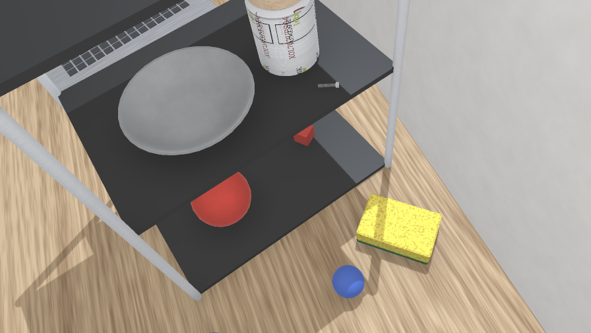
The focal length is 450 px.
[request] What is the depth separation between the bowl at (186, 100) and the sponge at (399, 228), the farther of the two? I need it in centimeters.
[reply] That's about 8.3 centimeters.
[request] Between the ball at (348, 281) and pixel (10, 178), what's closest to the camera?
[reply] The ball at (348, 281) is in front.
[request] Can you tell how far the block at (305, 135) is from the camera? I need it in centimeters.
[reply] 66.3 centimeters.
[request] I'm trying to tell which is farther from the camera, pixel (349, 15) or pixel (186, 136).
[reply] Pixel (349, 15) is more distant.
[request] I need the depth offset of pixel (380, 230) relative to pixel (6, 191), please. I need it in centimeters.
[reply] Around -14.3 centimeters, I think.
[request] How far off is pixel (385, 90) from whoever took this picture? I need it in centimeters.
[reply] Looks like 151.6 centimeters.
